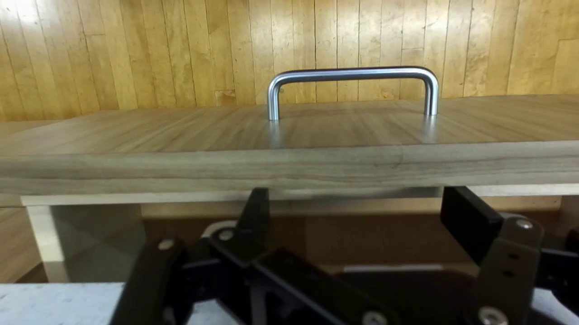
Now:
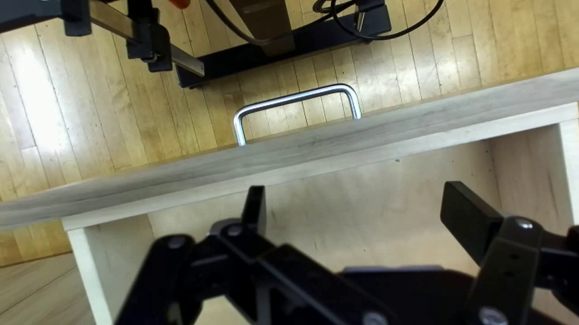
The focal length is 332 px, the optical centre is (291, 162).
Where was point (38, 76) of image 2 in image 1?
out of view
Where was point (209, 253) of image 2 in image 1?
on the gripper
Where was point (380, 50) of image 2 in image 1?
out of view
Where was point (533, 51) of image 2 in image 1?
out of view
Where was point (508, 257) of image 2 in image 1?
on the gripper
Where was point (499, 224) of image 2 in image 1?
on the gripper
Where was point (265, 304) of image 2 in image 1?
on the gripper
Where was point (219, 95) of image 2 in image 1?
out of view
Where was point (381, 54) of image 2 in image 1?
out of view
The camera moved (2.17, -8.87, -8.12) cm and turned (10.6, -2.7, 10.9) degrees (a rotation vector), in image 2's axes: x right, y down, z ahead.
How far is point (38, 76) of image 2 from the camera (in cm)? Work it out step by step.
Same point in image 1: out of view, so can't triangulate
Depth by eye ≈ 104.4 cm
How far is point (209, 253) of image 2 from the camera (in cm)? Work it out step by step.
Same point in image 1: it moves with the camera, so can't triangulate
Depth by eye ≈ 11.2 cm
